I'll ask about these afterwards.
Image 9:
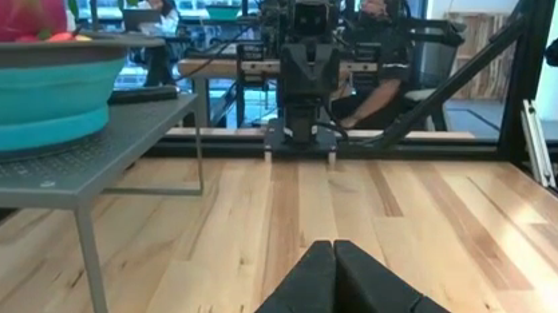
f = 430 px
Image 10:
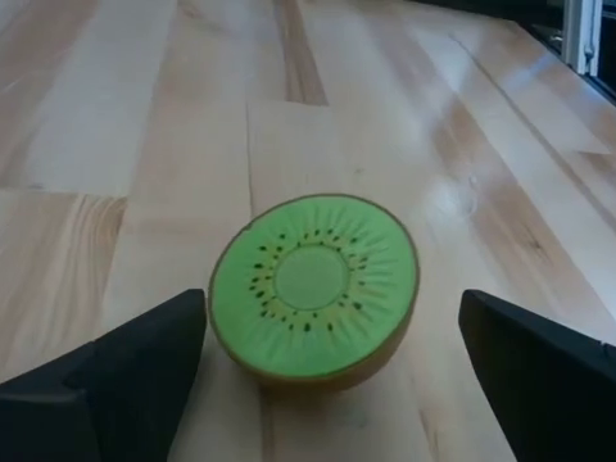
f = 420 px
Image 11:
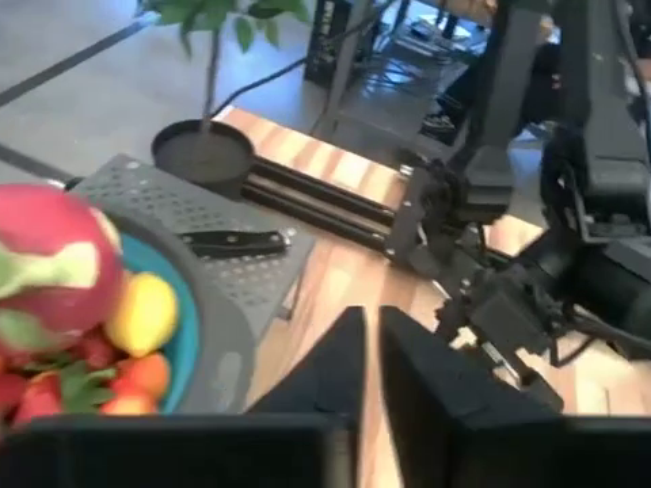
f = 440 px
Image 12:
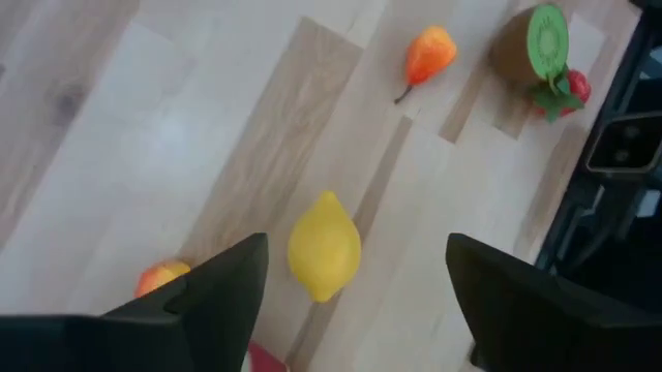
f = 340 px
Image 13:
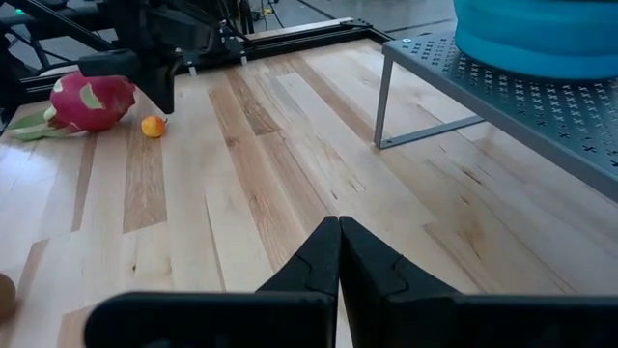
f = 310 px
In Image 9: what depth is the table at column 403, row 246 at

approx. 46.5 cm

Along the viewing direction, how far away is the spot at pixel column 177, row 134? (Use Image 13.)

approx. 47.2 cm

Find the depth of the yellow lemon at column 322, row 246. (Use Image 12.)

approx. 18.6 cm

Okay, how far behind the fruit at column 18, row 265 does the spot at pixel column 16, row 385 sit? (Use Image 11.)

approx. 2.7 cm

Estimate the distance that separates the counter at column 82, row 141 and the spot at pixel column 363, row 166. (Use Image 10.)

approx. 11.8 cm

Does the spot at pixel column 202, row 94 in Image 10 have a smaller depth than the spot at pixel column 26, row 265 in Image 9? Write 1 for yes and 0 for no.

1

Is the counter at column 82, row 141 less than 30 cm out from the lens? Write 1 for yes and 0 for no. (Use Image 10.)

1

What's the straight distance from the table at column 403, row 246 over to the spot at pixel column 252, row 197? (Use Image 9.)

approx. 21.9 cm

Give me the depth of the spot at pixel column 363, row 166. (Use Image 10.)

approx. 19.0 cm

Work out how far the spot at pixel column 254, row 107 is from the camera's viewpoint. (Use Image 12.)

approx. 21.4 cm

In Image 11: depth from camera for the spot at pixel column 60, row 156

approx. 174.5 cm

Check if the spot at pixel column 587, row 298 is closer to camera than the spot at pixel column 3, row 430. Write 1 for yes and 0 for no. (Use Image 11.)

0

